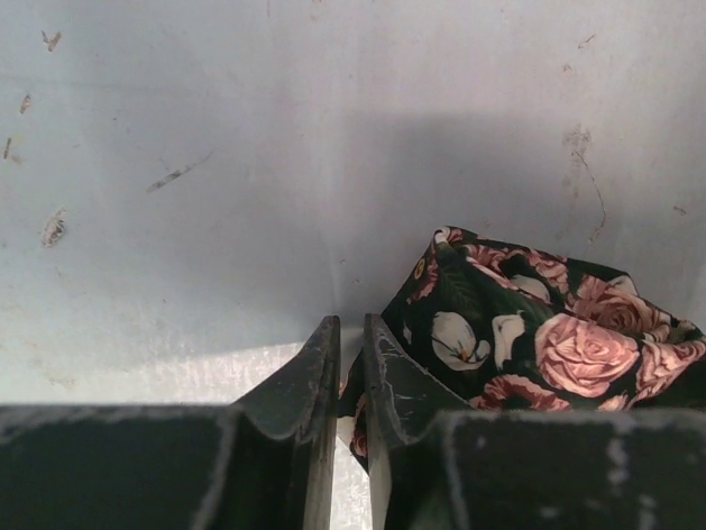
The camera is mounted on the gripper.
| the surface at (x=546, y=185) depth value | 6.1 inches |
| est. distance the surface at (x=265, y=247) to the surface at (x=193, y=152) | 1.3 inches |
| the surface at (x=76, y=81) distance to camera | 4.3 inches |
| the surface at (x=265, y=247) depth (from camera) | 5.4 inches |
| the surface at (x=327, y=88)–the surface at (x=238, y=99) distance | 0.9 inches |
